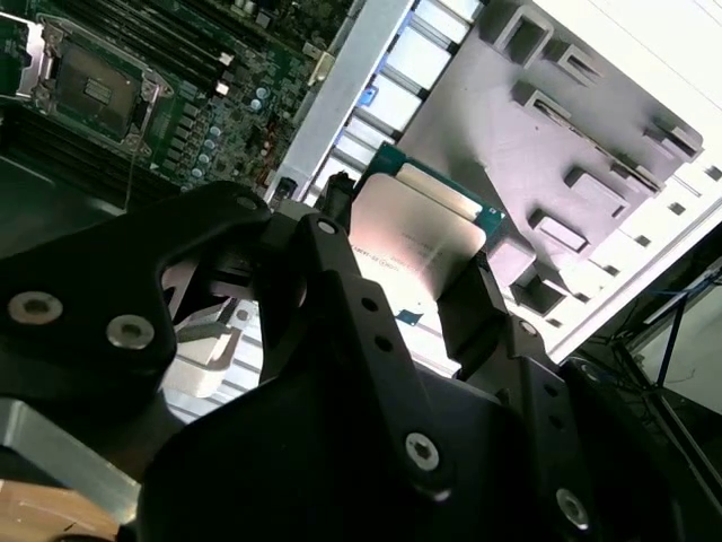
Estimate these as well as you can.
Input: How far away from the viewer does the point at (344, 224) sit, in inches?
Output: Approx. 5.3 inches.
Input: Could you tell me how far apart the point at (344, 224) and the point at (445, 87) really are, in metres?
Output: Approx. 0.259 metres.
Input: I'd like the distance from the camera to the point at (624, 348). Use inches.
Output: Approx. 54.8 inches.
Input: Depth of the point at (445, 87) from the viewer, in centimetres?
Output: Approx. 34.8 centimetres.
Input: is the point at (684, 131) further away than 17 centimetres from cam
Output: Yep.
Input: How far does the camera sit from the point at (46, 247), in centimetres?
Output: Approx. 7.4 centimetres.
